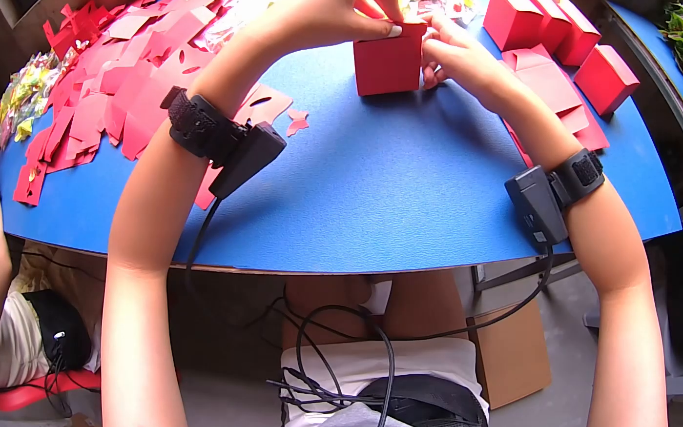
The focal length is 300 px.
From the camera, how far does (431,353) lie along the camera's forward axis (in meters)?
0.475

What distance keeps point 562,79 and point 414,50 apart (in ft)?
0.629

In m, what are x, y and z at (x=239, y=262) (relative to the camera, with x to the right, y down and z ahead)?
(-0.091, 0.045, 0.257)

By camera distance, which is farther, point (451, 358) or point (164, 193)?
point (451, 358)

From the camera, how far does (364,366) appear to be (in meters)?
0.464

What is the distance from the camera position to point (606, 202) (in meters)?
0.182

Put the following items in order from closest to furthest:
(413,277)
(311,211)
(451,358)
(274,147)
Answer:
(274,147) < (311,211) < (451,358) < (413,277)

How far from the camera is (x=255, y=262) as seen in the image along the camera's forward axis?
25.6 centimetres

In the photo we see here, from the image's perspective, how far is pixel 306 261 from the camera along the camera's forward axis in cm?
25.3

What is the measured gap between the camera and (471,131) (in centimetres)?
28.2

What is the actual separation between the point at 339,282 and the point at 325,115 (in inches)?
15.10

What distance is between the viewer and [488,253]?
0.239m

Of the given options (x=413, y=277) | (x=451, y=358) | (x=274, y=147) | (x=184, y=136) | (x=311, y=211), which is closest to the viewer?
(x=184, y=136)

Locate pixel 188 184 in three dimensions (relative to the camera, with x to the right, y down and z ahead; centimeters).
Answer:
(-12.0, -1.9, 21.3)

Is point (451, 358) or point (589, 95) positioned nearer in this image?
point (589, 95)

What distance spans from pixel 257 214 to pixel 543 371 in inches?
45.62

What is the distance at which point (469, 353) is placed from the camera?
50.7cm

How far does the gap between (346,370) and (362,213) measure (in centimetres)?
33.2

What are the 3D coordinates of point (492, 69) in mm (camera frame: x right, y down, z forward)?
(128, -121, 212)

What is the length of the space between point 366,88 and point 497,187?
16.5cm

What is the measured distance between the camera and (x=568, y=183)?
0.666 ft

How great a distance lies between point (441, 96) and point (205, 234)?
0.283m

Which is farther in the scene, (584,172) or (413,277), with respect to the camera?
(413,277)
